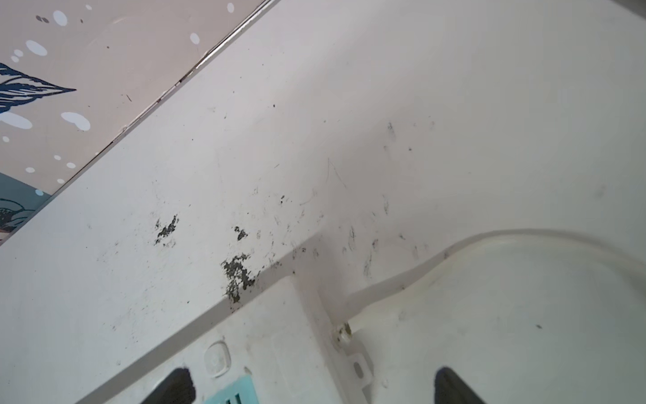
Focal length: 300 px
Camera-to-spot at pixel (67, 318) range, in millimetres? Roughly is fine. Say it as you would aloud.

two hundred seventy-one millimetres

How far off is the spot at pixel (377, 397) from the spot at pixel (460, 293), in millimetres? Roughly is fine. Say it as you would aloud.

sixty-eight millimetres

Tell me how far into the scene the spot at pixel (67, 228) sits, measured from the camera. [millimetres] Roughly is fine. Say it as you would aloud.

three hundred eighteen millimetres

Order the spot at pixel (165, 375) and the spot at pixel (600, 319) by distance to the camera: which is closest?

the spot at pixel (600, 319)

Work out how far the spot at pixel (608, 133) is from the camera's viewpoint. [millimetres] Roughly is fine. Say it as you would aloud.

one hundred sixty millimetres

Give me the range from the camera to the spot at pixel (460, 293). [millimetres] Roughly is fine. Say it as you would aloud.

one hundred sixty-one millimetres

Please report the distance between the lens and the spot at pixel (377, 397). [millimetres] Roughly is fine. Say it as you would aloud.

one hundred sixty millimetres

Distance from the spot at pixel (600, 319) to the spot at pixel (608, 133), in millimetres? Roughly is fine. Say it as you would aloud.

eighty-seven millimetres

